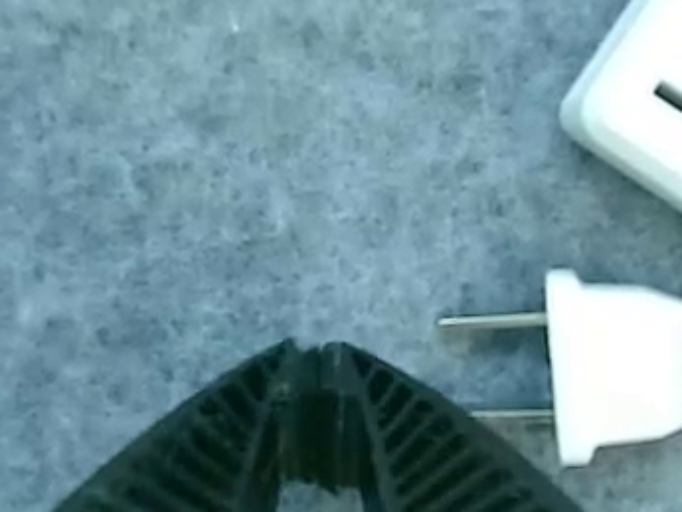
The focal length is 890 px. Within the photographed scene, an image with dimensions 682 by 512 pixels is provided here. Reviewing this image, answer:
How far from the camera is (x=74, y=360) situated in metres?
0.13

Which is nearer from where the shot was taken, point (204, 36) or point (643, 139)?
point (643, 139)

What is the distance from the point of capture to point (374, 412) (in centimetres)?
10.5

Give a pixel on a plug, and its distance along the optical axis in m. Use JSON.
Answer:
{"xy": [645, 362], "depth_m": 0.106}

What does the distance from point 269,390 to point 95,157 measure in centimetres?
4.2

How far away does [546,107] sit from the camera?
0.384 feet

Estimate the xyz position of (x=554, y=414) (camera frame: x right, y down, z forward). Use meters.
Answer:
(0.027, 0.020, 0.114)

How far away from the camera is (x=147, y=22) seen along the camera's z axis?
12.2cm

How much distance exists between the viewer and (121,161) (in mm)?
124

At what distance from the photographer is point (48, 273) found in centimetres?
12.6

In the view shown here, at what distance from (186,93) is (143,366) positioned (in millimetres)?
38

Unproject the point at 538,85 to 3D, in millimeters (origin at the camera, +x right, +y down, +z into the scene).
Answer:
(26, -23, 117)

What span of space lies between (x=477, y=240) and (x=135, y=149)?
0.158 feet

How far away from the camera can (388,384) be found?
112 millimetres

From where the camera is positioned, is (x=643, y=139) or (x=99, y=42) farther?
(x=99, y=42)

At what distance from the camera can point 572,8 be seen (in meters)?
0.12
